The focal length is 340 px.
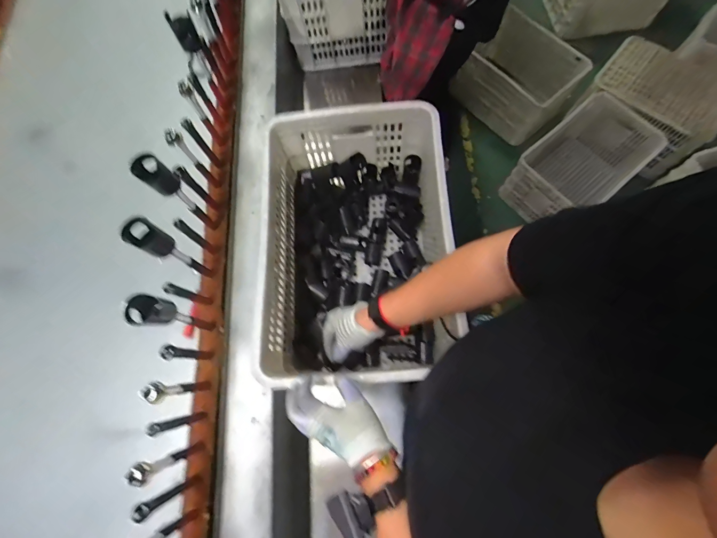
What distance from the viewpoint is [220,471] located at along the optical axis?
601mm

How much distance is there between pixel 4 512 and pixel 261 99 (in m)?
1.00

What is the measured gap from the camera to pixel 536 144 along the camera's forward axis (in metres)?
1.83

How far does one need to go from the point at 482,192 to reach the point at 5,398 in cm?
187.7

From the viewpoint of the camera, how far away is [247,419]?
62.9 cm

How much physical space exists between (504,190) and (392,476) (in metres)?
1.62

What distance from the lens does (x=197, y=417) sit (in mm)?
602

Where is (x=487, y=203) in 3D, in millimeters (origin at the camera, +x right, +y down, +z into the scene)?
(681, -344, 1762)

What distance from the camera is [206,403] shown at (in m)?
0.62

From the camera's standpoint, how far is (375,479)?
418mm

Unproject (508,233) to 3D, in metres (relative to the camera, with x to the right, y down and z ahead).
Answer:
(0.187, -0.044, 0.419)

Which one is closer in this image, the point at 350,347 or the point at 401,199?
the point at 350,347

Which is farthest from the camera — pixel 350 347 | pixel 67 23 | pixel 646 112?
pixel 646 112

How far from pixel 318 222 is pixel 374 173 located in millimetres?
203

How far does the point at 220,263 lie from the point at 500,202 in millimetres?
1514

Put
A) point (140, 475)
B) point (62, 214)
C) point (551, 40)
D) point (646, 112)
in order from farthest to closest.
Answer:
point (551, 40)
point (646, 112)
point (62, 214)
point (140, 475)

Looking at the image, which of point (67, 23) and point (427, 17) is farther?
point (67, 23)

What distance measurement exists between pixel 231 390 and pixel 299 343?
17.7cm

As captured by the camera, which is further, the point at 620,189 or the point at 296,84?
the point at 620,189

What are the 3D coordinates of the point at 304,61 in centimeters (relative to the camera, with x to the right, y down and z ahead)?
(-17.2, -66.3, 107.2)

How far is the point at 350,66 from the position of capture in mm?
1095

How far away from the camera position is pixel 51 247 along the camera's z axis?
748 millimetres

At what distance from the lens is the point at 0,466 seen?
638mm
